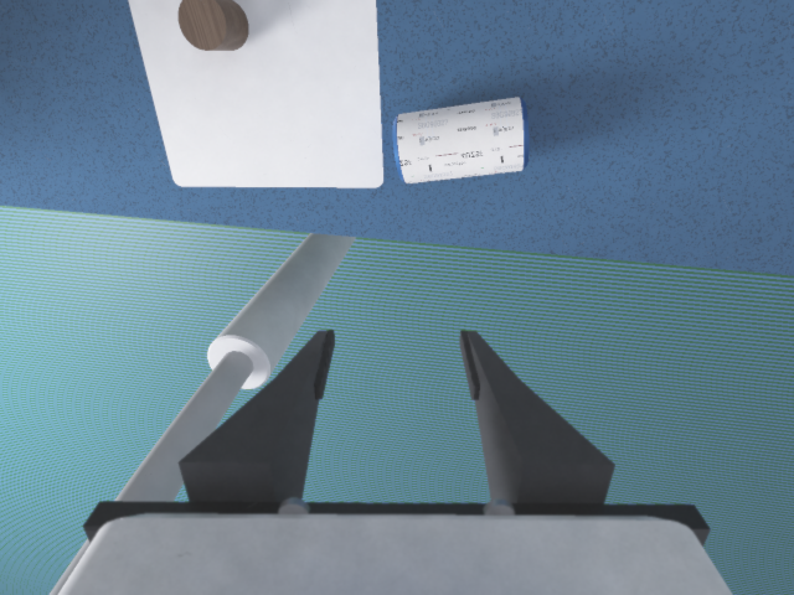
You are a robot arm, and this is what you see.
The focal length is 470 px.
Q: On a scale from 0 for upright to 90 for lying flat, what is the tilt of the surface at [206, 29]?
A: 90 deg
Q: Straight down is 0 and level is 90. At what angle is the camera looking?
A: 29 deg
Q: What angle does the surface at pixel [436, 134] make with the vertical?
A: 64 deg
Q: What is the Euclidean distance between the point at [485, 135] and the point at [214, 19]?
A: 26cm
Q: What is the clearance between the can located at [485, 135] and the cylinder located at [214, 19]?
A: 17cm
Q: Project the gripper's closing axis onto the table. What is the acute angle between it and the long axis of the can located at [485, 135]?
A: 9 deg
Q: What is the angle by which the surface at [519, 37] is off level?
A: 0 deg
